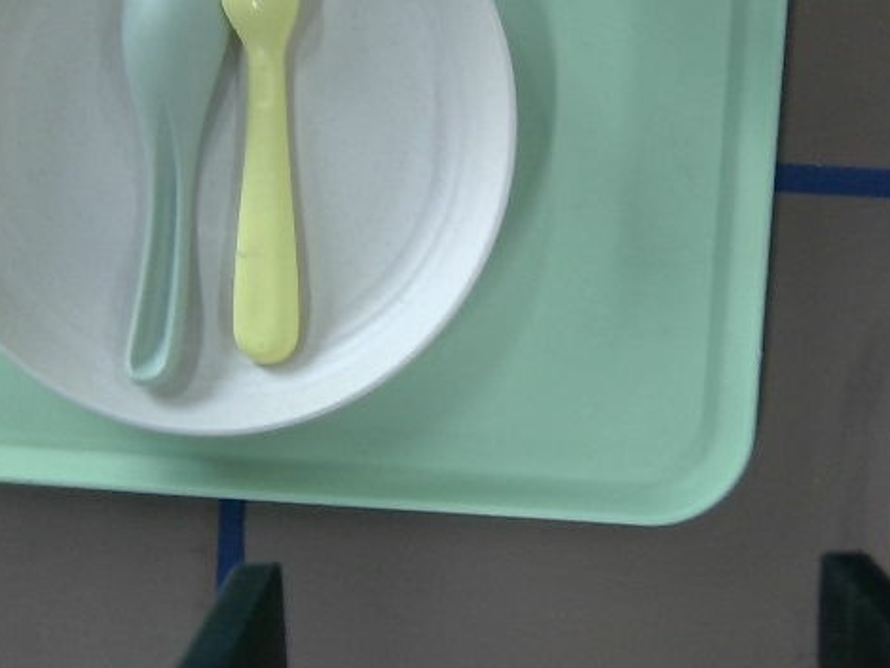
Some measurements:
Checking: how far is the mint-green rectangular tray at (587, 391) from my camera right now? In mm, please.
=> 305
Is the gripper going to be short of the plate at (18, 152) even after moving 70 mm in the direction it points? (yes/no)
=> yes
sideways move needed to align with the mint-green rectangular tray at (587, 391)? In mm, please.
=> right by 24
Up or down, and how much, to bring the fingers in line with the plate at (18, 152) in the wrist camera picture? In mm, please.
=> up by 80
